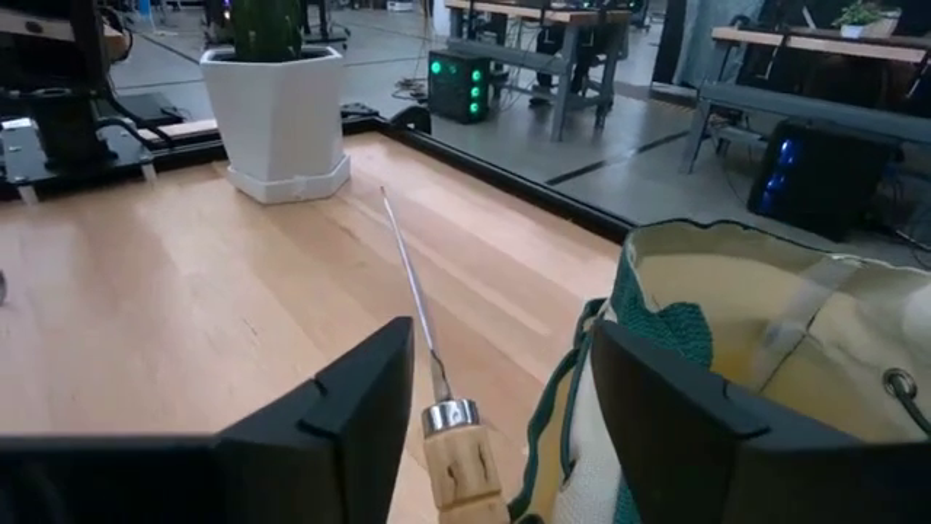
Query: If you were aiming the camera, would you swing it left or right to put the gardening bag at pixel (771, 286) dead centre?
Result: right
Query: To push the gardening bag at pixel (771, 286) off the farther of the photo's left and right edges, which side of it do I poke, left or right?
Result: right
